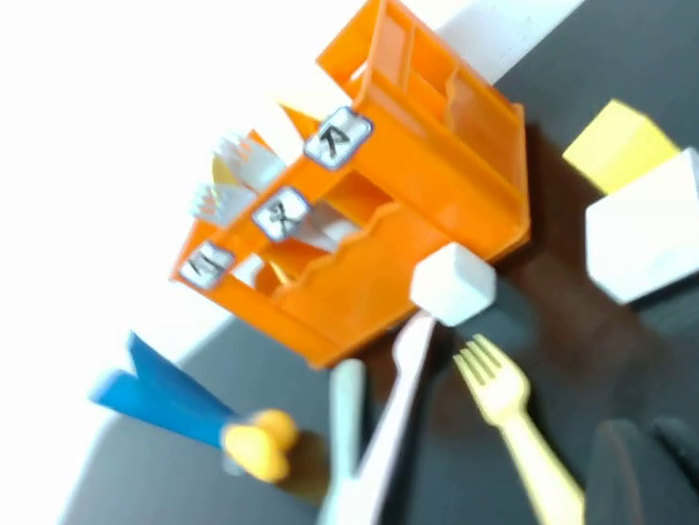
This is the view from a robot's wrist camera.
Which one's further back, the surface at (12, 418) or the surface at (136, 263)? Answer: surface at (12, 418)
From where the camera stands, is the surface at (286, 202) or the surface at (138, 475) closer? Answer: surface at (286, 202)
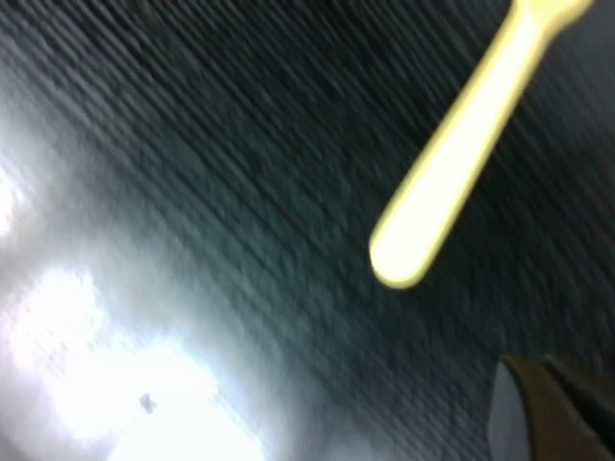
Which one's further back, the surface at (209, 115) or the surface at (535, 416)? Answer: surface at (209, 115)
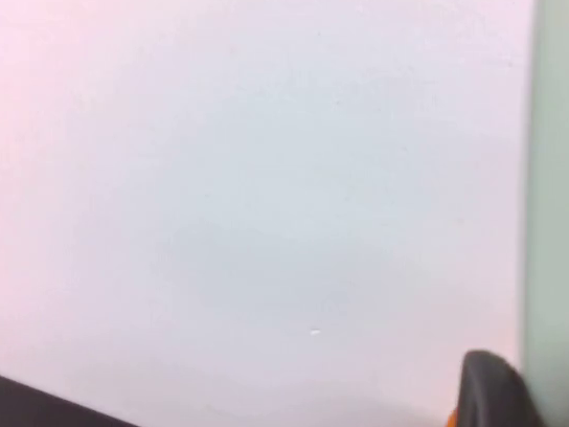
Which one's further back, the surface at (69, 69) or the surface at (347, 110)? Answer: surface at (69, 69)
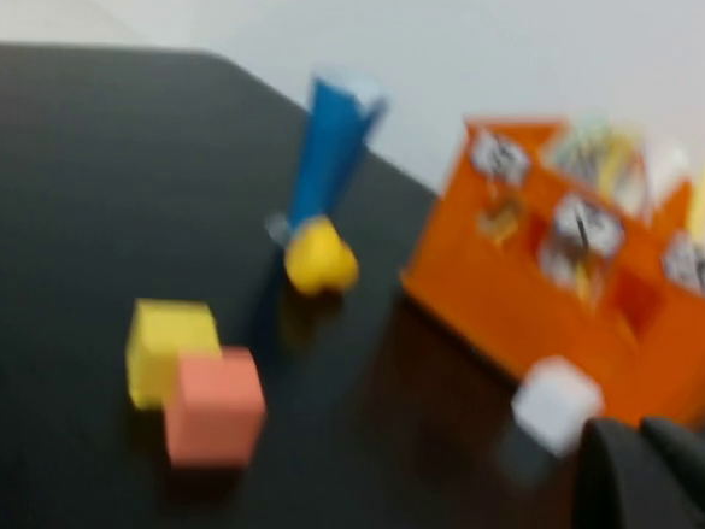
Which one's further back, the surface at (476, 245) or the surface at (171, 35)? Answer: surface at (171, 35)
